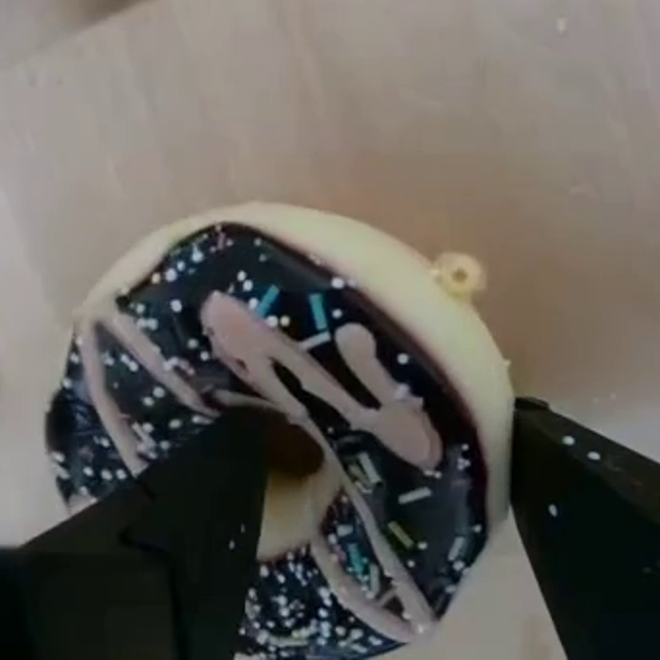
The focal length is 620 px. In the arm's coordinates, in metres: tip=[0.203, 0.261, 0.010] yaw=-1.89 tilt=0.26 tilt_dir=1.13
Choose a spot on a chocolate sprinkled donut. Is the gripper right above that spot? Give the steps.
Chocolate sprinkled donut: pixel (242, 329)
Where the gripper would land: (385, 421)
Gap right in the picture ≈ -0.019 m
Gap up in the picture ≈ 0.021 m
Picture right, in the arm's axes = (cos(yaw), sin(yaw)) = (cos(-1.89), sin(-1.89)) = (-0.314, -0.949)
Picture up, in the arm's axes = (-sin(yaw), cos(yaw)) = (0.949, -0.314)
Move = gap right × picture right + gap up × picture up = -0.019 × (-0.314, -0.949) + 0.021 × (0.949, -0.314) = (0.026, 0.011) m
New position = tip + move = (0.203, 0.261) + (0.026, 0.011) = (0.229, 0.272) m
Length of the move = √(0.026² + 0.011²) = 0.028 m
Lined up (within 0.02 m)? 0.028 ≥ 0.02, so no
